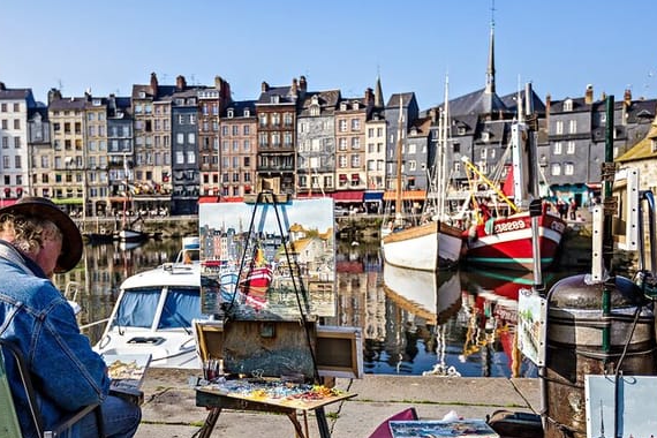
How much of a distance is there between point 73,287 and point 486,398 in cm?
2047

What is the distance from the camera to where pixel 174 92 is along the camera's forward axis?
72.7 m

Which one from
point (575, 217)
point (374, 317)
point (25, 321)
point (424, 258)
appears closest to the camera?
point (25, 321)

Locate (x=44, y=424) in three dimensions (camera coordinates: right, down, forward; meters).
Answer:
(-1.04, 0.75, 2.26)

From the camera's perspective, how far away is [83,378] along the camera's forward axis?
2.33m

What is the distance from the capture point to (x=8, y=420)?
2133 millimetres

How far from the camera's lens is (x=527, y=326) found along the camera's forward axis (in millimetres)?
3429

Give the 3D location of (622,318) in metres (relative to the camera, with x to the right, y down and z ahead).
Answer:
(1.44, 0.49, 3.07)

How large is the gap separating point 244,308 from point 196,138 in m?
69.0

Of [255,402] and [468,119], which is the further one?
[468,119]

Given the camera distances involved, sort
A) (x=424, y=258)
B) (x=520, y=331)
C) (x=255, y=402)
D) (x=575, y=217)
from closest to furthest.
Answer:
(x=255, y=402), (x=520, y=331), (x=424, y=258), (x=575, y=217)

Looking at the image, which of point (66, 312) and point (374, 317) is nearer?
point (66, 312)

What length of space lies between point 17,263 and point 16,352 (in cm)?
41

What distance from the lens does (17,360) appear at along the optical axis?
6.89 feet

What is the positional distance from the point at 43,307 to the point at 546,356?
242 centimetres

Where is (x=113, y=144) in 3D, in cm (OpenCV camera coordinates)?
(-2462, -852, 7070)

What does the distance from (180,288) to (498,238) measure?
24.5 m

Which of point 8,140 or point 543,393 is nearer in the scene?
point 543,393

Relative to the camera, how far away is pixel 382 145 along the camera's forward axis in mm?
66085

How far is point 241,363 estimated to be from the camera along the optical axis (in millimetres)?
3685

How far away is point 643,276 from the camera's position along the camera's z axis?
3.19m

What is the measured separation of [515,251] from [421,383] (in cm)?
2542

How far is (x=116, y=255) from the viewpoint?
40.2m
